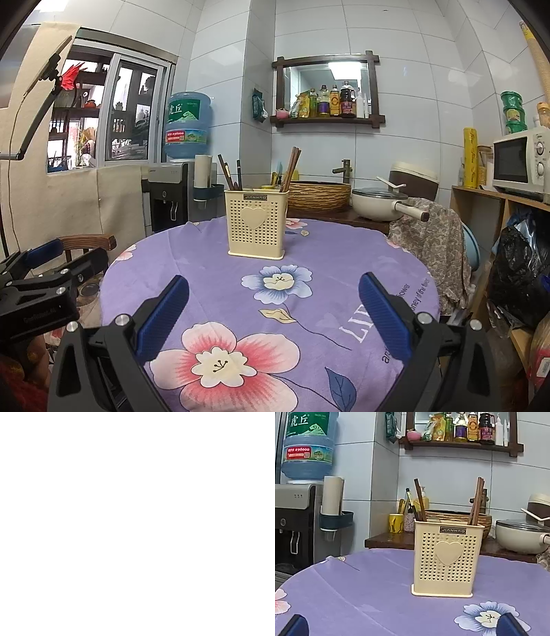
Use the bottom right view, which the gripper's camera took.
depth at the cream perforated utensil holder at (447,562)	457 mm
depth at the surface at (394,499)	1447 mm
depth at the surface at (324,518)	934 mm
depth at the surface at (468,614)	389 mm
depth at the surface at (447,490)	1417 mm
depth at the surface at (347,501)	1144 mm
